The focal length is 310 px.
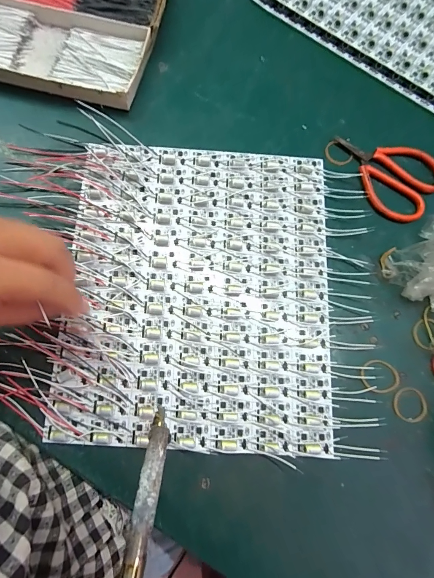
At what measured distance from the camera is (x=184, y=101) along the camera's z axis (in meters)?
0.343

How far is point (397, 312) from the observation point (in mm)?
298

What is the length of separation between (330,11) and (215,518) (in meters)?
0.529

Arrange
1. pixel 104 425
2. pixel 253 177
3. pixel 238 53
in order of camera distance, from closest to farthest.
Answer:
pixel 104 425 → pixel 253 177 → pixel 238 53

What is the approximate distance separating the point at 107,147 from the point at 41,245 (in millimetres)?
179

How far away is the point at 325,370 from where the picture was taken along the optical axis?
0.899 ft

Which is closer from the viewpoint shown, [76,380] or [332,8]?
[76,380]

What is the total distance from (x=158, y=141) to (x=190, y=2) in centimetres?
19.1

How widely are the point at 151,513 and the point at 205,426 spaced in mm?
94

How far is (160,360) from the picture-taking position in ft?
0.860

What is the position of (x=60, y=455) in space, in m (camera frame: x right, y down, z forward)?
(-0.129, 0.139, 0.232)

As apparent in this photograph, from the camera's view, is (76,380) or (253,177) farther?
(253,177)

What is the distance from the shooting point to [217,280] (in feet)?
0.950

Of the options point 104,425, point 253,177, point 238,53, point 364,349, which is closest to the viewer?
point 104,425

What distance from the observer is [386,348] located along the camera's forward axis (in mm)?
286

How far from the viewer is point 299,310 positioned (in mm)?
289

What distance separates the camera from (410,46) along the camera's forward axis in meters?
0.375

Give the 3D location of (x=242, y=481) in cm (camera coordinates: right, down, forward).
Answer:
(2.1, 16.2, 24.3)

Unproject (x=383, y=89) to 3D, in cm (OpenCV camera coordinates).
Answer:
(18.3, -21.8, 37.7)

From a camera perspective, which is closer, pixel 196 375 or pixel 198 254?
pixel 196 375

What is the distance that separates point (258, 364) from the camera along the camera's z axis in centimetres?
26.9

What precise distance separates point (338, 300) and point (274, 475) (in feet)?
0.544

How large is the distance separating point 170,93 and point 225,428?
34.4 cm
